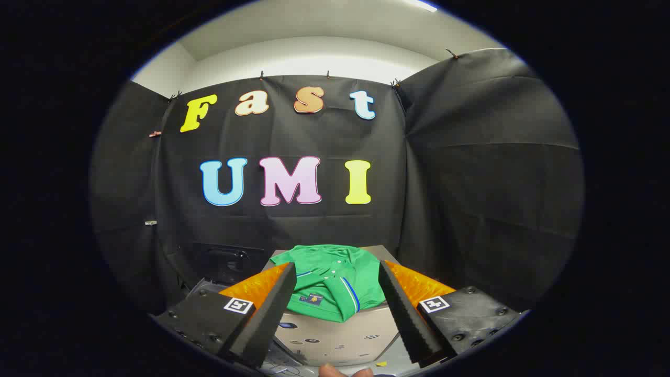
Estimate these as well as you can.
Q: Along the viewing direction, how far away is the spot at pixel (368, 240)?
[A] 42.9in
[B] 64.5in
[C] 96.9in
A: [A]
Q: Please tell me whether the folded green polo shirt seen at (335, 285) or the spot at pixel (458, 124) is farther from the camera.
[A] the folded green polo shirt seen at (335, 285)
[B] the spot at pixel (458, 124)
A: [B]
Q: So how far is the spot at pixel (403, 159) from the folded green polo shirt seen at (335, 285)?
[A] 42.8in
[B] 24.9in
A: [A]
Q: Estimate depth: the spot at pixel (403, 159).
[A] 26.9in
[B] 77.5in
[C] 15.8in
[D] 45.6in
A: [D]
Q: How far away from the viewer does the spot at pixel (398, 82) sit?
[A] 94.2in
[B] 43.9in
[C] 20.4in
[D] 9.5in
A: [B]
